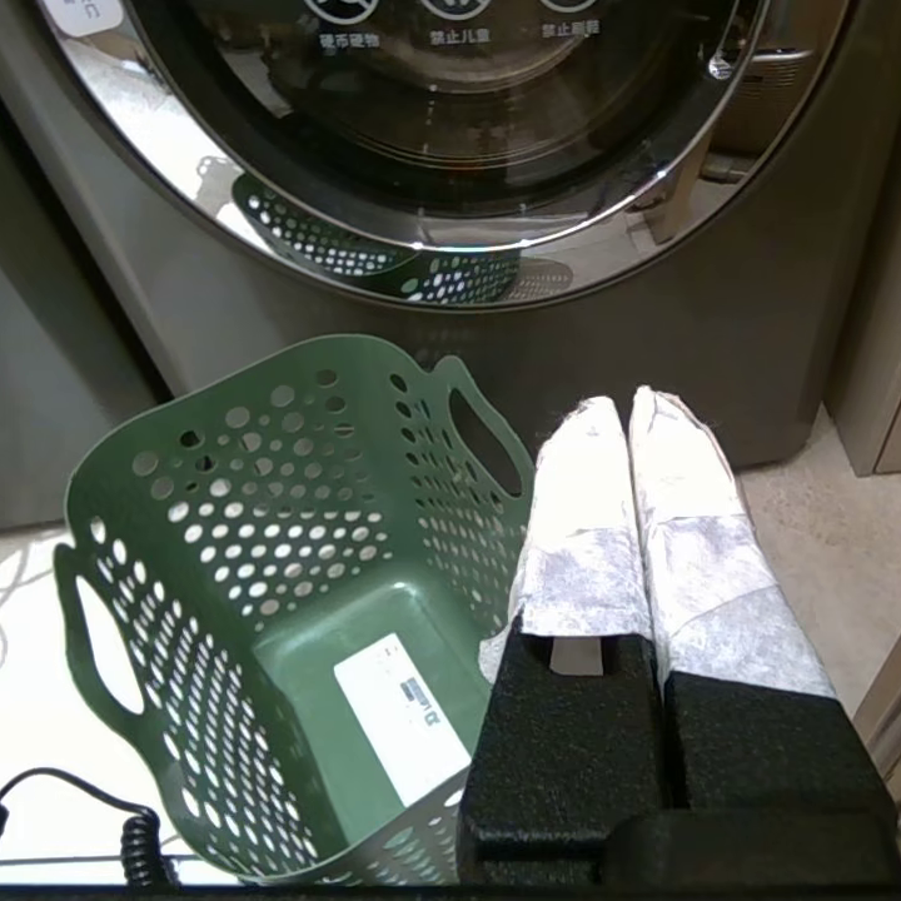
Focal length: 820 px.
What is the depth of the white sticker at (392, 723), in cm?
71.6
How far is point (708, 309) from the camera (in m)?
0.705
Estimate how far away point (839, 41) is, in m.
0.534
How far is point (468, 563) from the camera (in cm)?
72.5
